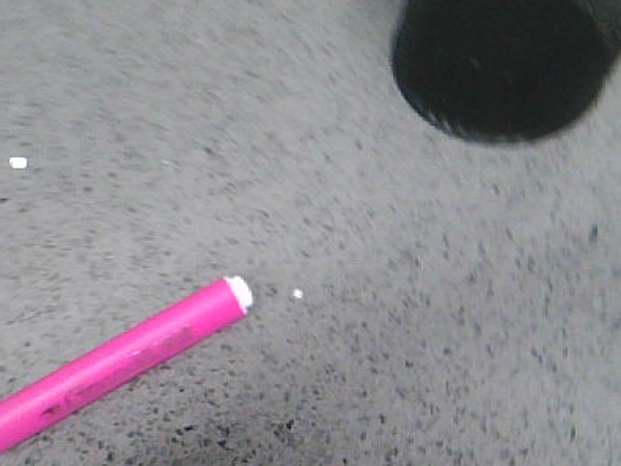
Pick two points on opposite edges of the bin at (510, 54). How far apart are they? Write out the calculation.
True size ≈ 7.7 cm
Edge pixels: (392, 69), (612, 69)
Apparent size = 612 - 392 = 220 px
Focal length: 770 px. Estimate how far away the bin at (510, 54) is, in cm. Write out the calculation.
Distance = focal length * true size / apparent size = 770 * 7.7 / 220 = 26.9 cm
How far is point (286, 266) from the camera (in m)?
0.278
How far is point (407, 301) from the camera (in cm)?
27.2
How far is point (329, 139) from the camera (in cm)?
29.4
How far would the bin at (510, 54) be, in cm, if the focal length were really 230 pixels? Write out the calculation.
Distance = focal length * true size / apparent size = 230 * 7.7 / 220 = 8.1 cm
